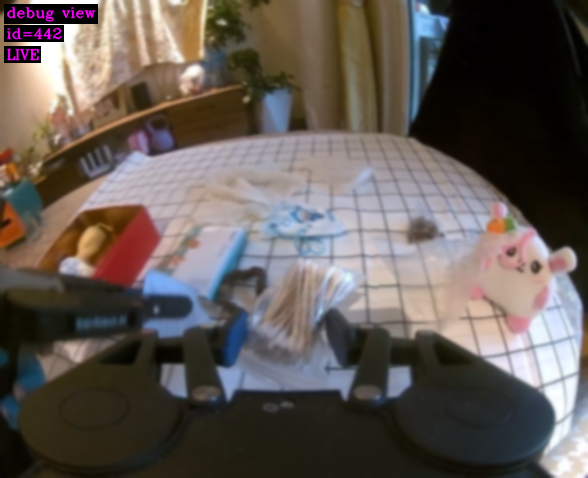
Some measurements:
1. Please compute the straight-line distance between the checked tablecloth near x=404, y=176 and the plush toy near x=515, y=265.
~290 mm.
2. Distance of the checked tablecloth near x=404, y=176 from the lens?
~440 mm.
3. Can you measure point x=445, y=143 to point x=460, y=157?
~73 mm.
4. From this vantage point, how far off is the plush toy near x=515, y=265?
~187 mm.
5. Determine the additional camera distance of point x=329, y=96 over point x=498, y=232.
~1296 mm.
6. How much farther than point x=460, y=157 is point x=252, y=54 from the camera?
~937 mm.
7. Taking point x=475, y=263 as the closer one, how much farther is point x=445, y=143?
~322 mm.
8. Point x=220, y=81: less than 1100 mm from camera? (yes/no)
No.
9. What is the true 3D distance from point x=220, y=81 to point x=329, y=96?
~753 mm.
